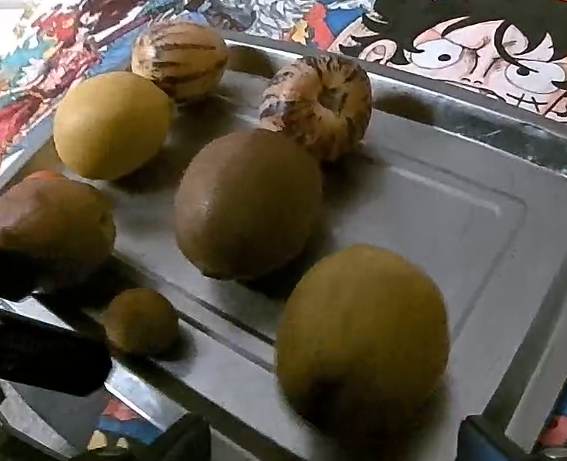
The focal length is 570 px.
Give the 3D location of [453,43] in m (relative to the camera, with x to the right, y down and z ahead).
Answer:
(0.094, -0.107, 0.307)

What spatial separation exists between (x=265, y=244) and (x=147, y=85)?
0.386 feet

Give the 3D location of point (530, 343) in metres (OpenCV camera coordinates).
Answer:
(0.088, 0.040, 0.192)

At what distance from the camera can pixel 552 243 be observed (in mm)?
217

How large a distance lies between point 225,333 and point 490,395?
10.5cm

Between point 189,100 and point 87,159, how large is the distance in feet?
0.223

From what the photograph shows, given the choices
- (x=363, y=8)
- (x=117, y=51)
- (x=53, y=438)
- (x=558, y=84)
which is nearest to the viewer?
(x=53, y=438)

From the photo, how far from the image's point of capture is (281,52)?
31.7 centimetres

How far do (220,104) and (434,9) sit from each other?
145 mm

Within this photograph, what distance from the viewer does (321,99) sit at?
24.5cm

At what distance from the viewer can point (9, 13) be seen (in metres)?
1.090

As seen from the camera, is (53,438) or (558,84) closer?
(53,438)

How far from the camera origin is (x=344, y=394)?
6.05 inches

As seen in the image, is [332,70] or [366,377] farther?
[332,70]

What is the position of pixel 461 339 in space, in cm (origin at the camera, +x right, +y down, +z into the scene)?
(6.5, 3.9, 20.2)

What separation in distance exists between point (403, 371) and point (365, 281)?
0.027 meters

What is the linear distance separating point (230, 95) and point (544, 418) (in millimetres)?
236

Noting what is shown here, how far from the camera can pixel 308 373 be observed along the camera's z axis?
157mm

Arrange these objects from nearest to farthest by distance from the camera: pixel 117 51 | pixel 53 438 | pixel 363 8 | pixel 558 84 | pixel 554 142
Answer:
pixel 53 438
pixel 554 142
pixel 558 84
pixel 363 8
pixel 117 51

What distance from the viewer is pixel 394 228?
0.240m

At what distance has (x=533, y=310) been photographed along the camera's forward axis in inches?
7.92

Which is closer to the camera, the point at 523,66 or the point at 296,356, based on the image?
the point at 296,356

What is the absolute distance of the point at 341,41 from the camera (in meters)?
0.332
